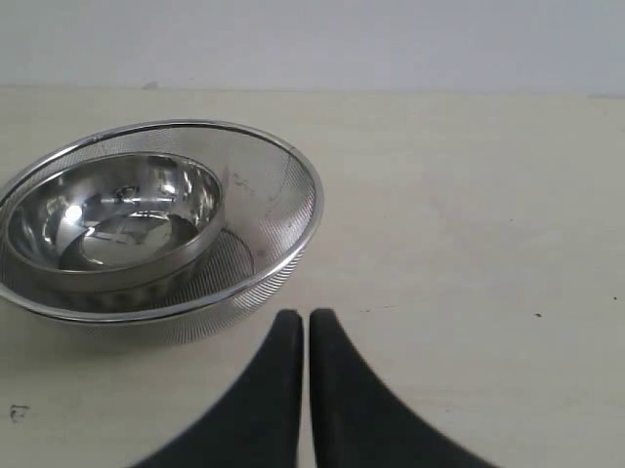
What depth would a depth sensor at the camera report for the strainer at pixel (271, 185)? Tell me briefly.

Looks like 14.2 inches.

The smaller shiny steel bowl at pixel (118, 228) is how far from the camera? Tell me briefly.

Its depth is about 12.8 inches.

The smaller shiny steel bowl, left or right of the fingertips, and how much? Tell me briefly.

From here, 5.0 inches to the left.

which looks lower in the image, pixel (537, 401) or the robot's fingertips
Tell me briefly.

In the image, pixel (537, 401) appears lower than the robot's fingertips.

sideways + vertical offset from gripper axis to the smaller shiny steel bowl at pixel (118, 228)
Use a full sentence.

It's 5.0 inches to the left and 2.0 inches down in the gripper's frame.

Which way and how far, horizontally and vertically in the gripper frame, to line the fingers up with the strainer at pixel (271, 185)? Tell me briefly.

It's 1.1 inches to the left and 1.3 inches down.

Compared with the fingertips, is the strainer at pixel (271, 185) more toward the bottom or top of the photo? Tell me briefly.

The strainer at pixel (271, 185) is nearer the top of the photo than the fingertips.

